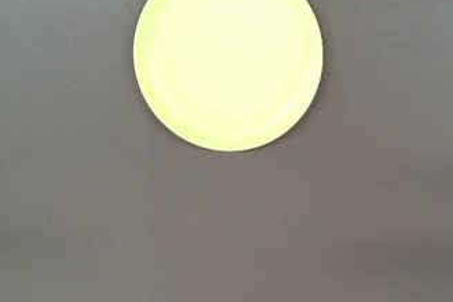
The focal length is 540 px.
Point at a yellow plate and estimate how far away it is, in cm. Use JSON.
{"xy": [227, 46], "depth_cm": 53.8}
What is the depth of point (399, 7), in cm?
53.3
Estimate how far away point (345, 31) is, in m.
0.54
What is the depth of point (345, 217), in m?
0.59
